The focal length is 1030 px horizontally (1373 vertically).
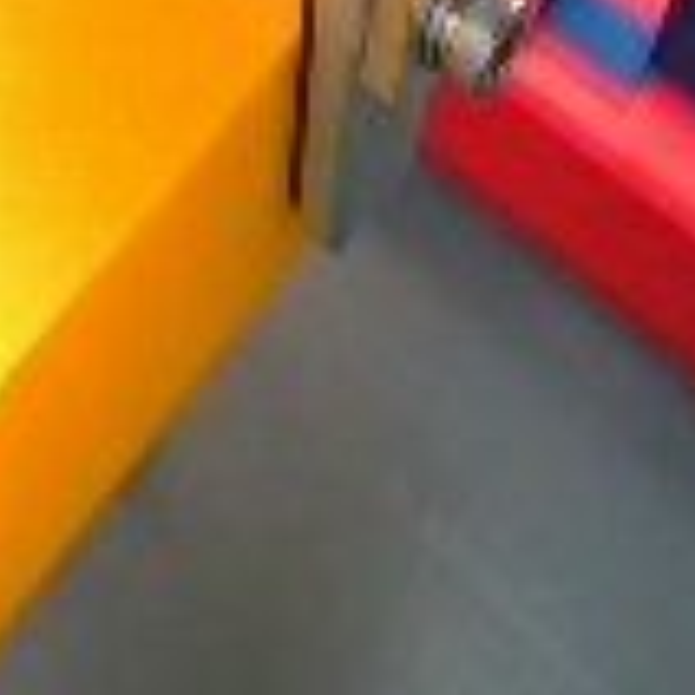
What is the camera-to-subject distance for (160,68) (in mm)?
133

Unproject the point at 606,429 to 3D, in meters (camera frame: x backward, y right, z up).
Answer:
(-0.377, 0.088, -0.021)

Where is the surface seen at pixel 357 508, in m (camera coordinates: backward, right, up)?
(-0.356, 0.002, -0.041)

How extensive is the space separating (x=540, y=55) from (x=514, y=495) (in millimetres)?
115

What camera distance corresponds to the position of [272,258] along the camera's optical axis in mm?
162

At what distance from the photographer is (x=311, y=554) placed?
34.8 centimetres

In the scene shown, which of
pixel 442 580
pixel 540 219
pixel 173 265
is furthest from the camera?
pixel 540 219

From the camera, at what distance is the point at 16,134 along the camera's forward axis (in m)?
0.126

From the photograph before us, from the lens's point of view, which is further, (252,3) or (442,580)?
(442,580)

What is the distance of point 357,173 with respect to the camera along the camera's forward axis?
147 millimetres

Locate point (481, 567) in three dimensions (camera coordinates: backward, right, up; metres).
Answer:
(-0.353, 0.043, -0.054)

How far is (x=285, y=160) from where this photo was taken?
5.93 inches

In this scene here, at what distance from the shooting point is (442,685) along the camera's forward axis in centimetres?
33.5

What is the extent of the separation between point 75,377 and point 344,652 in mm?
223

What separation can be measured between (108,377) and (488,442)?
9.87 inches

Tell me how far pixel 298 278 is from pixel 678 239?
0.131m

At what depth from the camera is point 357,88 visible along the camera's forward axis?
0.136 metres

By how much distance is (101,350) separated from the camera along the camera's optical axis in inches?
5.10

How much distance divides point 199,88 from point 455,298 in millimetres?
267

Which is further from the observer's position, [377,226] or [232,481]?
[377,226]

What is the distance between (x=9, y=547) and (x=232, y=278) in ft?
0.146

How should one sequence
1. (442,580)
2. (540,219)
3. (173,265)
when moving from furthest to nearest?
(540,219)
(442,580)
(173,265)
